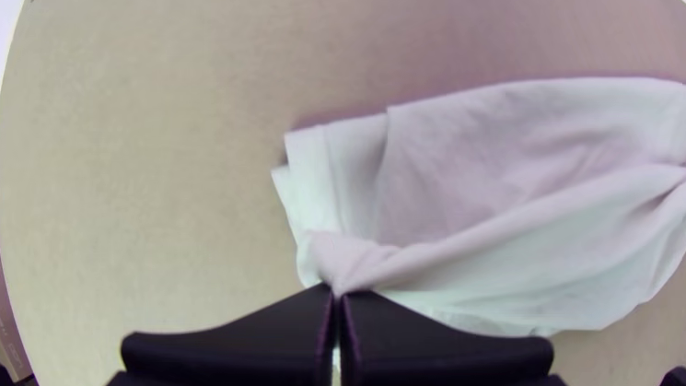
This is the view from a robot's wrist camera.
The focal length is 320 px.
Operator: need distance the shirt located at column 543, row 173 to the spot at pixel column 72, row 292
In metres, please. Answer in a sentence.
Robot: The distance separating the shirt located at column 543, row 173 and the spot at pixel column 72, row 292 is roughly 0.342 metres.
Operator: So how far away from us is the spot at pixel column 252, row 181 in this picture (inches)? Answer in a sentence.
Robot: Relative to the camera, the spot at pixel column 252, row 181 sits at a depth of 6.8 inches.
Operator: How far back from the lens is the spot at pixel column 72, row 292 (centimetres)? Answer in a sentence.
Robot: Along the camera's viewing axis, the spot at pixel column 72, row 292 is 16.2 centimetres out.
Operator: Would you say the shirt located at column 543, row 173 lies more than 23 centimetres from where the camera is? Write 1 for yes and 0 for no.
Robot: 0
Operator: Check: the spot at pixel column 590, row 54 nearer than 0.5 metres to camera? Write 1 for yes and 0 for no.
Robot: 1
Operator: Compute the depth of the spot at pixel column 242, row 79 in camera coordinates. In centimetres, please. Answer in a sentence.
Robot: From the viewpoint of this photo, the spot at pixel column 242, row 79 is 17.4 centimetres away.
